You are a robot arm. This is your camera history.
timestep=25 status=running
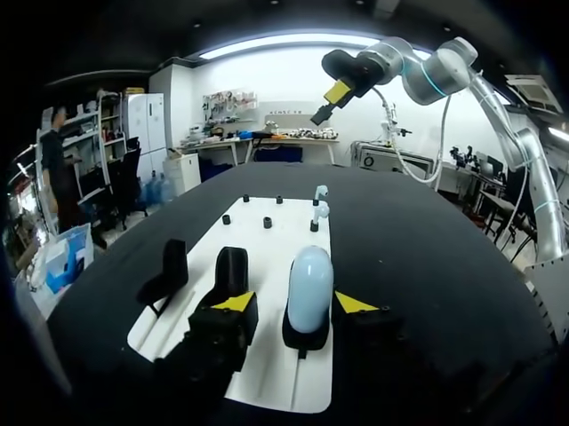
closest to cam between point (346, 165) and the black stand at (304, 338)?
The black stand at (304, 338).
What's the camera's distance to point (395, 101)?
7.3 feet.
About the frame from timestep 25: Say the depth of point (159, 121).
7.5 feet.
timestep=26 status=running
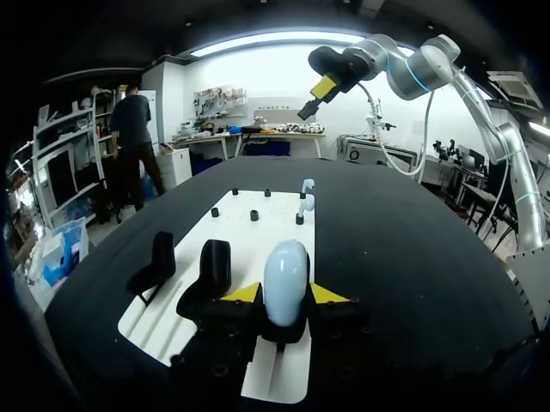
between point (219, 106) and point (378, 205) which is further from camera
Point (219, 106).
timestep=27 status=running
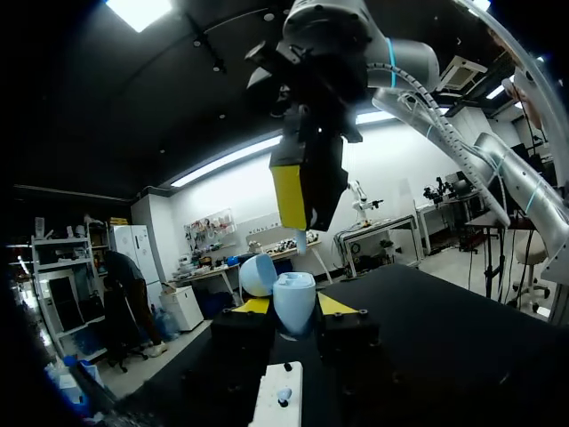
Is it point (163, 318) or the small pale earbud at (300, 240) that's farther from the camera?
Point (163, 318).
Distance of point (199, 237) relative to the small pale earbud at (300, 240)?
12.4 feet.
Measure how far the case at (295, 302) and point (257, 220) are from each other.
10.5 feet.
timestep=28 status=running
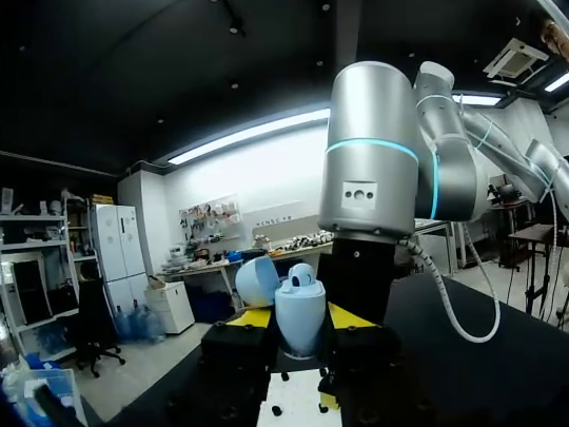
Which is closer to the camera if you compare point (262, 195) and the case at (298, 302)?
The case at (298, 302).
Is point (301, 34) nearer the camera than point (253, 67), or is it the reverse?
Point (301, 34).
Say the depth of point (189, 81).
8.6 feet.
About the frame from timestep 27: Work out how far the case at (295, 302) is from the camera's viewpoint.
0.4 feet.
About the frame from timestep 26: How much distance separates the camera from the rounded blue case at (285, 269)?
0.3 feet.
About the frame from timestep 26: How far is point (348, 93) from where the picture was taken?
7.7 feet.
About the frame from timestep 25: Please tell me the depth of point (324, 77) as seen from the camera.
7.7 feet.
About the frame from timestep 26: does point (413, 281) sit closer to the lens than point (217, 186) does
Yes.
